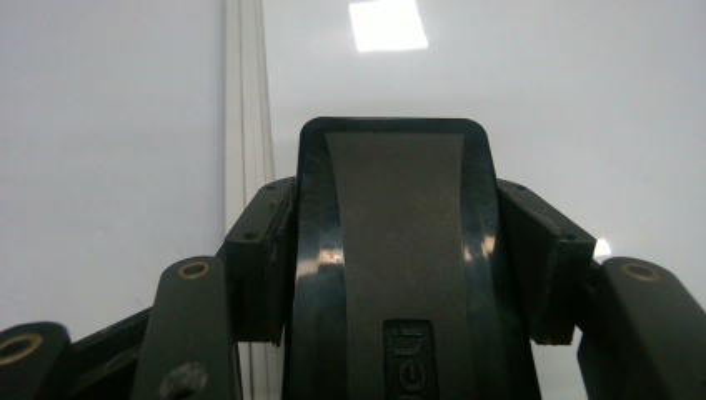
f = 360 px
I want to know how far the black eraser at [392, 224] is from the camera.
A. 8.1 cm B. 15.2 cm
A.
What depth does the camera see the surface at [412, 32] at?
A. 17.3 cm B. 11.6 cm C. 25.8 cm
A.
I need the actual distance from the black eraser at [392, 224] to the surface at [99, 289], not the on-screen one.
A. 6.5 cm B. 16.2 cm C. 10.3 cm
C.
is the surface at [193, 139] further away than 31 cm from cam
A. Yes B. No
B.
